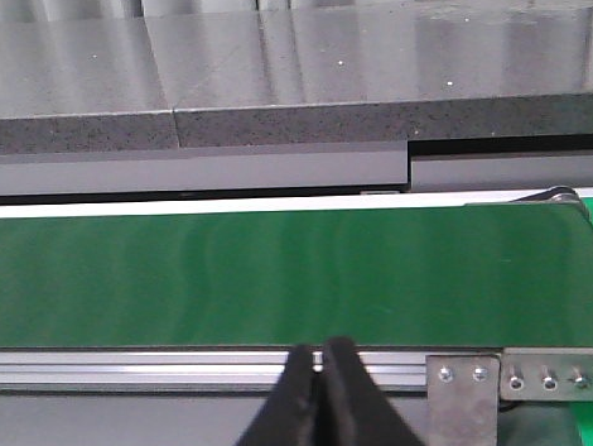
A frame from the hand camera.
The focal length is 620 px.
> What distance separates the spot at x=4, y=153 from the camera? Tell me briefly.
The spot at x=4, y=153 lies at roughly 25.0 in from the camera.
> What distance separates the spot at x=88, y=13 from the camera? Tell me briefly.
The spot at x=88, y=13 lies at roughly 49.5 in from the camera.
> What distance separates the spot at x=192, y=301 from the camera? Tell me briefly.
The spot at x=192, y=301 lies at roughly 13.7 in from the camera.
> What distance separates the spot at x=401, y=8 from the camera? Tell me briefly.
The spot at x=401, y=8 lies at roughly 41.0 in from the camera.
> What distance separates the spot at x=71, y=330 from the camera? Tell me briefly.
The spot at x=71, y=330 lies at roughly 13.1 in from the camera.
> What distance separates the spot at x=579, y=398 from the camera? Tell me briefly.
The spot at x=579, y=398 lies at roughly 11.2 in from the camera.
